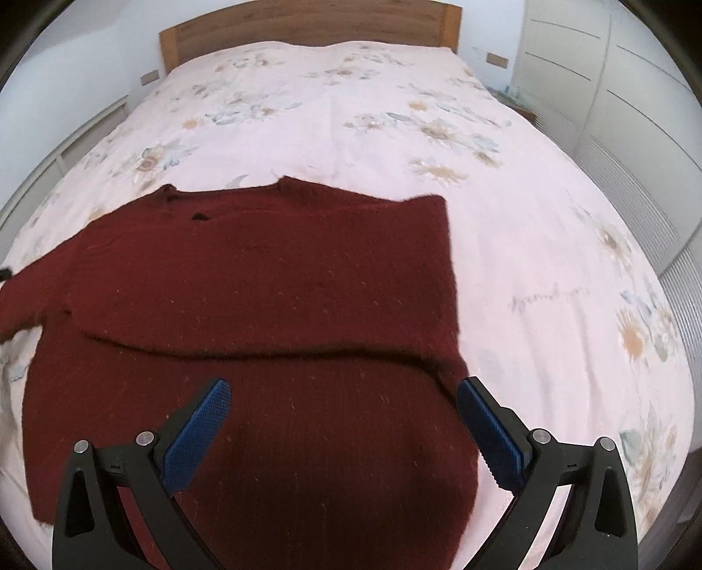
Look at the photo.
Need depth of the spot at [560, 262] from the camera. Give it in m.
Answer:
0.248 m
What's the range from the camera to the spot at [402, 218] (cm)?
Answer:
23.3 cm
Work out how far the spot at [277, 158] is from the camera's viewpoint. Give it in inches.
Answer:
13.7 in
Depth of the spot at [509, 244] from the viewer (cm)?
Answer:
25.8 cm
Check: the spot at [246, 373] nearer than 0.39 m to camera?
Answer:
yes
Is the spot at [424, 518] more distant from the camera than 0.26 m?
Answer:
no
